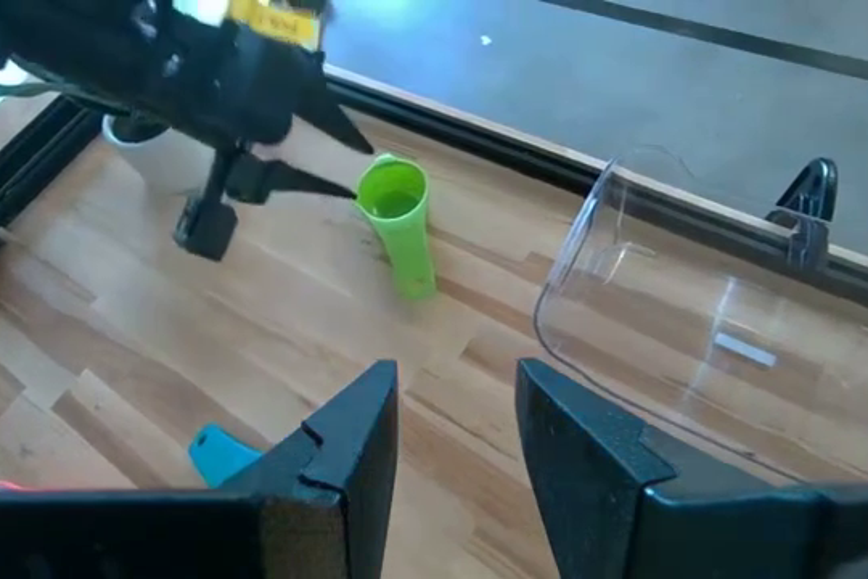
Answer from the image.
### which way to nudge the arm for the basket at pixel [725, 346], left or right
right

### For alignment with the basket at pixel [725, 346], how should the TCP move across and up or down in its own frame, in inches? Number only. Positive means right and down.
[8.8, 4.7]

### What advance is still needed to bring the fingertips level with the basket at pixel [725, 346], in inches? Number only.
10.0

